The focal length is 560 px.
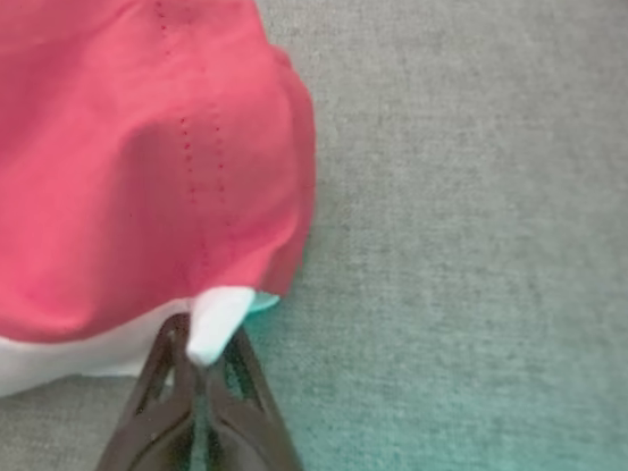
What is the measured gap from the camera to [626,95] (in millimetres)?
150

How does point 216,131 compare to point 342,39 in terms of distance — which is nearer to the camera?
point 216,131

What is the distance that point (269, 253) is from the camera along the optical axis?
9.5 cm

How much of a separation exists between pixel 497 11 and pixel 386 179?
0.239 ft

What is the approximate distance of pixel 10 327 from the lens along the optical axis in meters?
0.083

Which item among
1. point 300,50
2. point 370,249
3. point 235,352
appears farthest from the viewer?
point 300,50

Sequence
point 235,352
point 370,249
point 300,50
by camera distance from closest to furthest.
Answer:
point 235,352
point 370,249
point 300,50

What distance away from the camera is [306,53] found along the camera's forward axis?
15.9cm

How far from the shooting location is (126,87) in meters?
0.094

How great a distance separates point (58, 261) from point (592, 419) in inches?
3.60

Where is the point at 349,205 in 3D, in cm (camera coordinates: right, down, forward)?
(0.7, -0.6, 12.6)

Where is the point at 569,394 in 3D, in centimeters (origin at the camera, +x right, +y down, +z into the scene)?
(4.2, 2.7, 10.2)

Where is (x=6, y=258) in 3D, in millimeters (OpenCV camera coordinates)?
(-55, 4, 93)

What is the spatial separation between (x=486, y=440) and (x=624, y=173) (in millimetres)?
69

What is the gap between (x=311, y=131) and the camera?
0.106 m

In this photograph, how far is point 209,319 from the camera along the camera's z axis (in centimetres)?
8.8

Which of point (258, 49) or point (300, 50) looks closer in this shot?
point (258, 49)

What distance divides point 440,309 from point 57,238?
0.232ft

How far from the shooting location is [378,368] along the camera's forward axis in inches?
4.05

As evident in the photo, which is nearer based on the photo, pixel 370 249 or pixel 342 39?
pixel 370 249

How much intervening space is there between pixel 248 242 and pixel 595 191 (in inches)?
3.03

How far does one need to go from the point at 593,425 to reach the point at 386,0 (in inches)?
5.05

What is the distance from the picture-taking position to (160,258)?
91 millimetres
